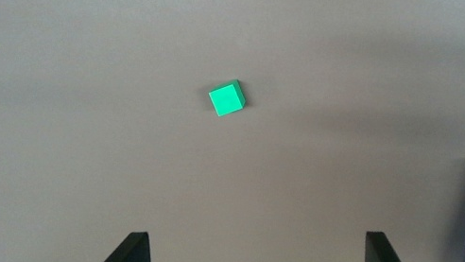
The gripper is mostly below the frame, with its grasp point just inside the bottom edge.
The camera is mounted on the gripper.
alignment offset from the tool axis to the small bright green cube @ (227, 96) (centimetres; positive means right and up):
-6.0, 6.1
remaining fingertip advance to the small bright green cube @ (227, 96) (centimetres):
31.6
